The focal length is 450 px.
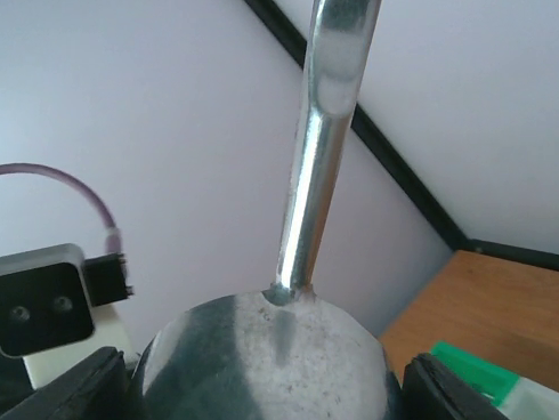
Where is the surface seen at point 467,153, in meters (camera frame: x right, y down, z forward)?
(0.264, -0.079, 0.638)

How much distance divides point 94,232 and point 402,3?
1.727 ft

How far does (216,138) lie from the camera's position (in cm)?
72.0

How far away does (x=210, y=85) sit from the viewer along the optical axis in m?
0.711

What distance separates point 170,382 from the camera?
0.075 m

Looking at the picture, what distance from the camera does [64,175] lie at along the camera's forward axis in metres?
0.645

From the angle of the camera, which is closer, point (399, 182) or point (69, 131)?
point (69, 131)

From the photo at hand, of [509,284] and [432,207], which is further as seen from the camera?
[432,207]

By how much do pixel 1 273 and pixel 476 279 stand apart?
2.228 feet

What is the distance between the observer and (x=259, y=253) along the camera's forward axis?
755 mm

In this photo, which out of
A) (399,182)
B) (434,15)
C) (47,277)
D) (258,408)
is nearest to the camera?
(258,408)

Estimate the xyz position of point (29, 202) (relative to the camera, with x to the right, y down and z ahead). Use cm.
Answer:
(-37.0, -1.1, 64.4)

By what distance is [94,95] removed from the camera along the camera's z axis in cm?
66.1

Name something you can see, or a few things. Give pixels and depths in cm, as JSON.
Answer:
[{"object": "scoop", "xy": [262, 403], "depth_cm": 7.1}]

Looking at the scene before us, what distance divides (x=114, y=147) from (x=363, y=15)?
670 millimetres

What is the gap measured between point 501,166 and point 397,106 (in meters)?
0.173

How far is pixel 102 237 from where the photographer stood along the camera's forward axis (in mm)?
678

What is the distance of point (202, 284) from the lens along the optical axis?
733 millimetres
